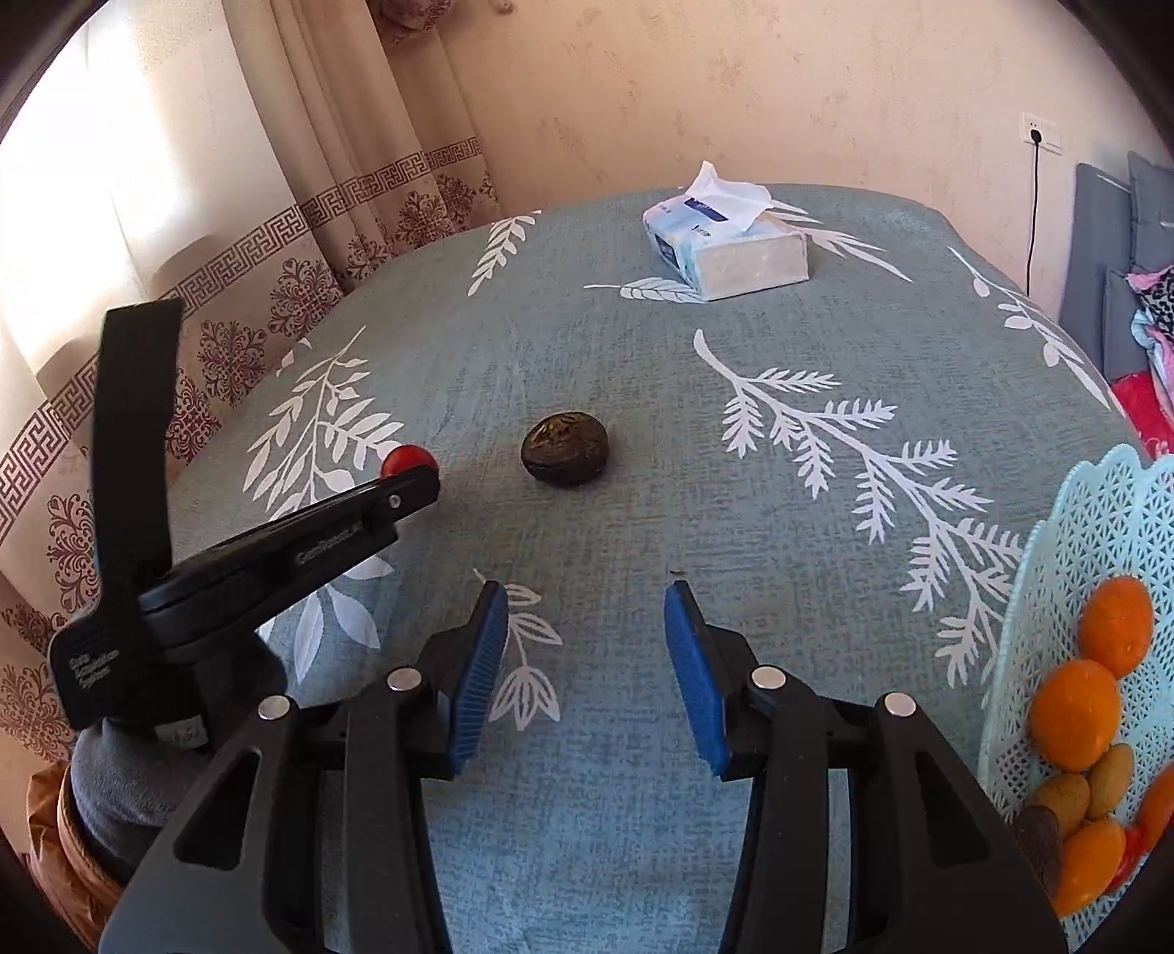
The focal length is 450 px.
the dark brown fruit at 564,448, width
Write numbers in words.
Forty-one millimetres.
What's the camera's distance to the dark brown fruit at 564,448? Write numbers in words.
Two hundred five millimetres.
